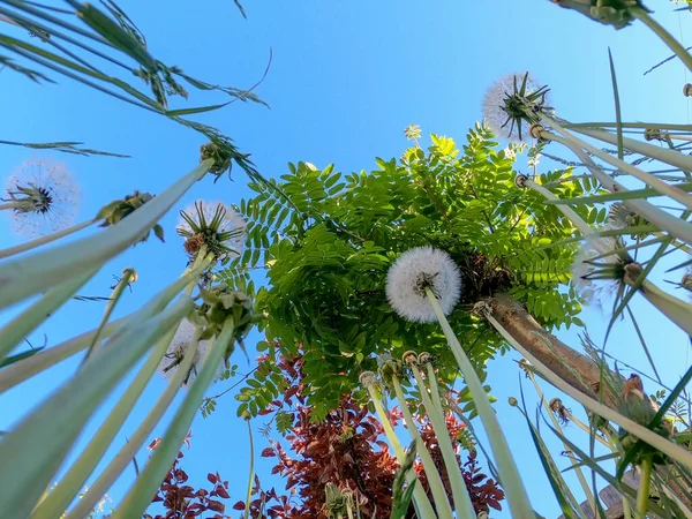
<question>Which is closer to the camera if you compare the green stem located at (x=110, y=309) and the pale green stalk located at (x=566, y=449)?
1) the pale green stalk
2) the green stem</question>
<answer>2</answer>
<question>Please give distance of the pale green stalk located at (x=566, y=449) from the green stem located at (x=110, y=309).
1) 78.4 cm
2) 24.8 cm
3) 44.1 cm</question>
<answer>3</answer>
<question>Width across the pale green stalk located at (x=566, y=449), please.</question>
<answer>0.4 cm</answer>
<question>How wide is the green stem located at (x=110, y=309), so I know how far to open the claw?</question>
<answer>0.4 cm</answer>
